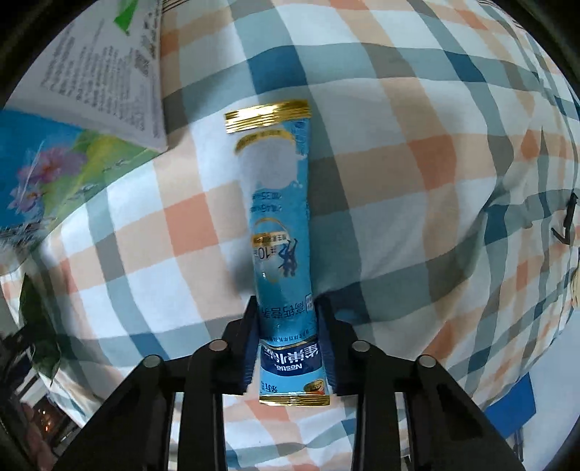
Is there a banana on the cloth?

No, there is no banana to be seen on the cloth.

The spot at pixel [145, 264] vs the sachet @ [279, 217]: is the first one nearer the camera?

No.

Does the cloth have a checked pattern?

Yes, it does.

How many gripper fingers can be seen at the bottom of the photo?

Two gripper fingers.

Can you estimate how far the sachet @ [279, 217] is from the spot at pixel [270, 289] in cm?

Approximately 3.1 cm.

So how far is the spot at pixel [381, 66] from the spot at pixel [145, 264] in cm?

Approximately 18.3 cm.

